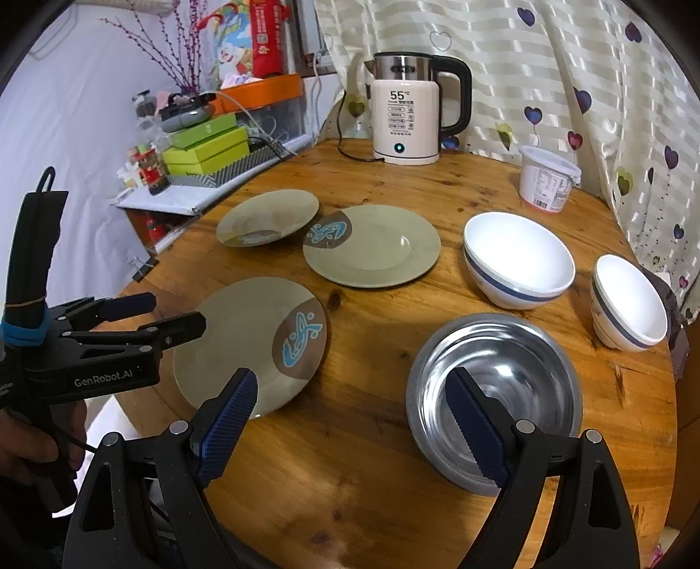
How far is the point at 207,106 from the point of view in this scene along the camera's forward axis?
48.1 centimetres

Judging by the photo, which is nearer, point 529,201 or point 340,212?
point 340,212

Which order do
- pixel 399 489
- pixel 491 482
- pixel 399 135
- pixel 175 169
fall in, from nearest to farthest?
pixel 491 482 → pixel 399 489 → pixel 399 135 → pixel 175 169

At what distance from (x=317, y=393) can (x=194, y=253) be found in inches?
11.32

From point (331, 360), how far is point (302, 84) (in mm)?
826

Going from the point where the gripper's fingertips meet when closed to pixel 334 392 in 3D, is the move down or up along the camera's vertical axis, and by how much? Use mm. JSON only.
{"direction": "down", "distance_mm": 36}

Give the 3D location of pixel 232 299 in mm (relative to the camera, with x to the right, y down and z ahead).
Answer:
(-121, 3, 261)

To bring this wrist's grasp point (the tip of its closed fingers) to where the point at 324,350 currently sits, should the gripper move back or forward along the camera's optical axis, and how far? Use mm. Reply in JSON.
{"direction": "forward", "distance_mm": 77}

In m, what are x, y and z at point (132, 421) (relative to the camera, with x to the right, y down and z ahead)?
(-0.212, 0.122, 0.178)

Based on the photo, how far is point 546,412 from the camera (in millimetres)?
144

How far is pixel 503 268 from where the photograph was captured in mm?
233

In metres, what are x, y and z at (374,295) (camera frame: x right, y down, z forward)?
(0.024, -0.001, 0.259)

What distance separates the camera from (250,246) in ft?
0.99

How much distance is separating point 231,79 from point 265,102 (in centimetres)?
14.5

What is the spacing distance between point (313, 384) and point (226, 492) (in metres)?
0.11

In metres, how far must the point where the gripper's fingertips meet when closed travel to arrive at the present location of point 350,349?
0.09

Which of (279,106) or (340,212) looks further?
(279,106)

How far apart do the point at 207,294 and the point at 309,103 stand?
729mm

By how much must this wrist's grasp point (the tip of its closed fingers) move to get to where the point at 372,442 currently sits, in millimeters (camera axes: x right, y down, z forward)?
(15, 64, 38)

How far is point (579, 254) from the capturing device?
0.28 m

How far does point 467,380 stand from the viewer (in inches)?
3.85

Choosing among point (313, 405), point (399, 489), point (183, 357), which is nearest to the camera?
point (399, 489)

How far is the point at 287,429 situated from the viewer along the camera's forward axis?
17.8cm

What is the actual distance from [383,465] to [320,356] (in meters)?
0.09

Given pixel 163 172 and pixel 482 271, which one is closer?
pixel 482 271

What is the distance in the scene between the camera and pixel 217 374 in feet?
0.68

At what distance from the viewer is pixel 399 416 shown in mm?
179
